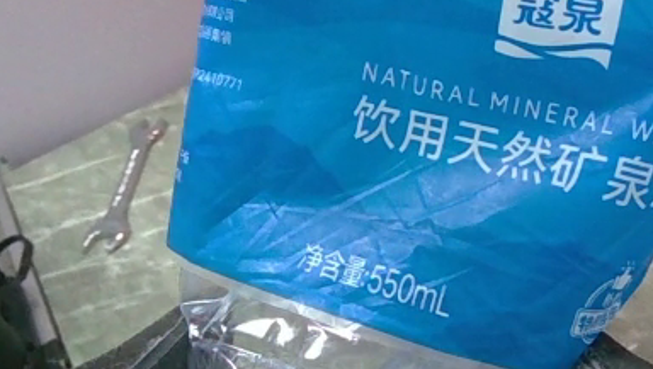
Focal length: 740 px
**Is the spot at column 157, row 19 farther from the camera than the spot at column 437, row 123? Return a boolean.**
true

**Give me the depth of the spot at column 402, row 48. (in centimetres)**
~10.2 cm

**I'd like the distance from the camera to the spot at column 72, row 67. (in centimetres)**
~71.6 cm

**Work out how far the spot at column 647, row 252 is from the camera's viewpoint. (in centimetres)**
~9.9 cm

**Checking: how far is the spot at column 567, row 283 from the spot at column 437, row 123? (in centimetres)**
~2.9 cm

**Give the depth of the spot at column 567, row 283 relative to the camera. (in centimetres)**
~9.9 cm

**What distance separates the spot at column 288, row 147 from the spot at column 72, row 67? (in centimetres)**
~65.4 cm

